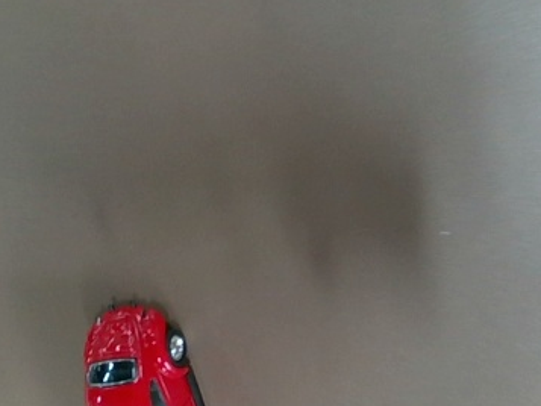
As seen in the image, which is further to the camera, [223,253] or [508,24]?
[223,253]

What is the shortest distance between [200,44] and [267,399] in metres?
0.13

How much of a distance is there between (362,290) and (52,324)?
5.31 inches

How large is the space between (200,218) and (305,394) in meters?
0.08

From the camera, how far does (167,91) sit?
204 mm

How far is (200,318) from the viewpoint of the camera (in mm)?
222

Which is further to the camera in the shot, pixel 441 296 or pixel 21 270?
pixel 21 270

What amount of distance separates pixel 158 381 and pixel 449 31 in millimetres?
150

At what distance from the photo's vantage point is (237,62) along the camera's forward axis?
0.639 feet

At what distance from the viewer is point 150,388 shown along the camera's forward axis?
20.7 cm

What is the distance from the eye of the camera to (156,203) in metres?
0.22

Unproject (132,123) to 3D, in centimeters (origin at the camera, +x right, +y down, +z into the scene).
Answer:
(-5.0, -2.9, 21.1)

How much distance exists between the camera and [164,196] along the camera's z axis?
0.21 metres

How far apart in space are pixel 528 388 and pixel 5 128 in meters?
0.21

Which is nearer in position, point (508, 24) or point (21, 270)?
point (508, 24)

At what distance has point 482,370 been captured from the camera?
19.7cm

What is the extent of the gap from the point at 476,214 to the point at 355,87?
0.05 meters

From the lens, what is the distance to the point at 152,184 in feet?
0.70

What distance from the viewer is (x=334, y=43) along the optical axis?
18.6cm

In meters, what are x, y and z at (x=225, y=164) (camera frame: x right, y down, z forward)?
(-0.016, -0.013, 0.204)

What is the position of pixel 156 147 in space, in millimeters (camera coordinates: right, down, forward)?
(-41, -20, 210)
